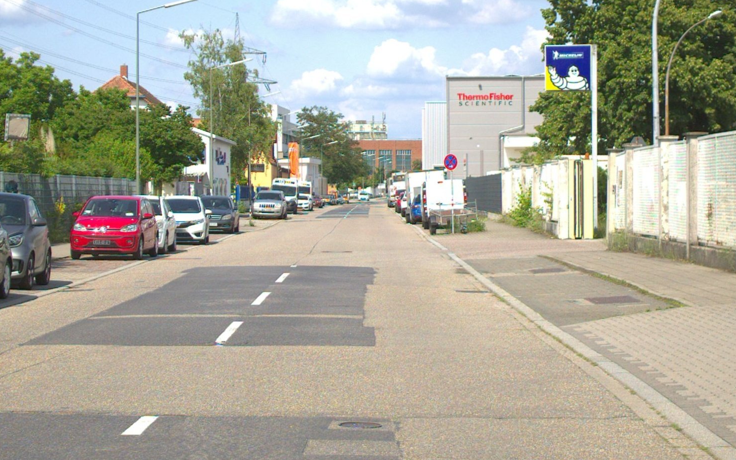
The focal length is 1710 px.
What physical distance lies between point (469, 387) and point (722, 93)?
67.1m

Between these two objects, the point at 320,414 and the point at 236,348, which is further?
the point at 236,348

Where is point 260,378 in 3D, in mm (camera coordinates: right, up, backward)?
(-853, -1172, -13585)

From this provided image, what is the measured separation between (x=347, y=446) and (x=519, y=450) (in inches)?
40.3

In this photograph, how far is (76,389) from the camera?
12.9 meters

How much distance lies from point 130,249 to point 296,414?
90.6 feet

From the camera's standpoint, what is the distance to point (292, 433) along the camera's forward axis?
1083 centimetres

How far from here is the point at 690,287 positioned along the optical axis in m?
24.5

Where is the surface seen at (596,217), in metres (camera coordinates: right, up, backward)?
(7.12, 0.39, -53.53)

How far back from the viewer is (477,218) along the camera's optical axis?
201 feet

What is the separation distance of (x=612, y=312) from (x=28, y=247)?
10311 mm

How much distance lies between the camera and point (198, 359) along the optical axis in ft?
49.3

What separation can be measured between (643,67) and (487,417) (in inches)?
2737

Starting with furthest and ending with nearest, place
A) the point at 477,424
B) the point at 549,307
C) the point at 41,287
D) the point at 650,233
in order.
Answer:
the point at 650,233
the point at 41,287
the point at 549,307
the point at 477,424

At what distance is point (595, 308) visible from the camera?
22.1 m

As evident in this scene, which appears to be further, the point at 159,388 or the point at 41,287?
the point at 41,287

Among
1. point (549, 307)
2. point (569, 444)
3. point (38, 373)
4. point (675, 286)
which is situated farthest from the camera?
point (675, 286)

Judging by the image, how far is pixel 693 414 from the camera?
1159 centimetres

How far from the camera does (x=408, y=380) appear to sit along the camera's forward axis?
13465 mm

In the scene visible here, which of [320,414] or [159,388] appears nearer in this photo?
[320,414]

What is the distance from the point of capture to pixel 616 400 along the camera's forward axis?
488 inches

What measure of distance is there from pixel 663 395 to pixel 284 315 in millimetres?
8341

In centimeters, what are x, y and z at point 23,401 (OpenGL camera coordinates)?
(-245, -122, -1214)
